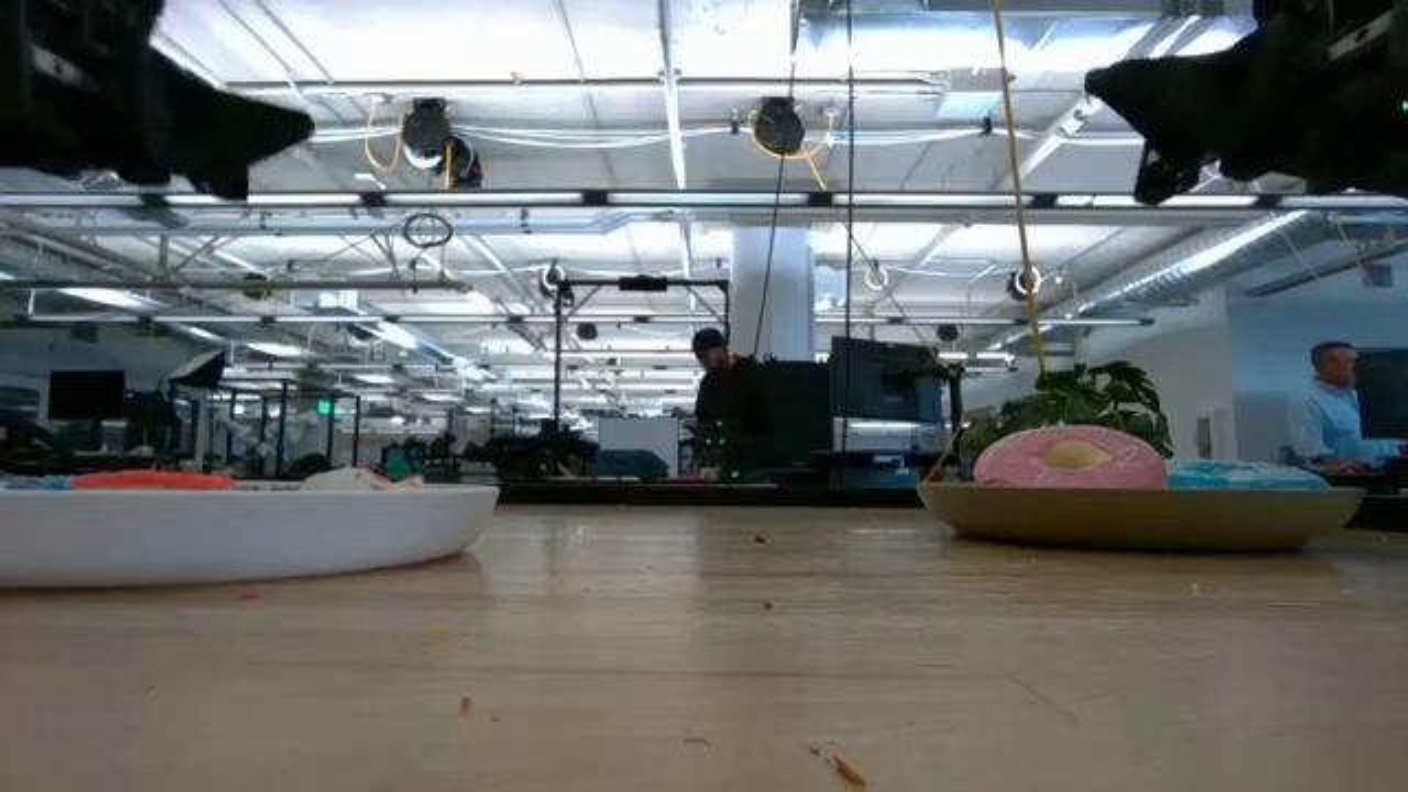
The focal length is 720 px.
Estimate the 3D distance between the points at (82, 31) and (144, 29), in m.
0.04
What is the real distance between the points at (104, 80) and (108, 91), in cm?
0.5
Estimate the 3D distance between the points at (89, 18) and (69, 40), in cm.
2.3
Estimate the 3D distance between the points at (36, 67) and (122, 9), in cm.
9.8
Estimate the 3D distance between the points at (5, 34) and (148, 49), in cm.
7.1
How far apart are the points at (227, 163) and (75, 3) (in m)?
0.09
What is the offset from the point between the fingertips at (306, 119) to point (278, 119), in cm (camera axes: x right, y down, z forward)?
-1.0, 0.3, -0.9
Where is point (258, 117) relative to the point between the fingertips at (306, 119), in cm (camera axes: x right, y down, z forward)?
-1.9, 0.3, -1.2
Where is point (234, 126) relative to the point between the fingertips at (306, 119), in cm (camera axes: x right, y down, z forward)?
-2.9, 0.9, -1.5
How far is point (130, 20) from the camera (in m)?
0.38
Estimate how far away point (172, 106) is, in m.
0.37
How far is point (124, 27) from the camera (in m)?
0.38
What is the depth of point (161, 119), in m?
0.36
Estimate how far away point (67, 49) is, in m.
0.35
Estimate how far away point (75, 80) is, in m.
0.33
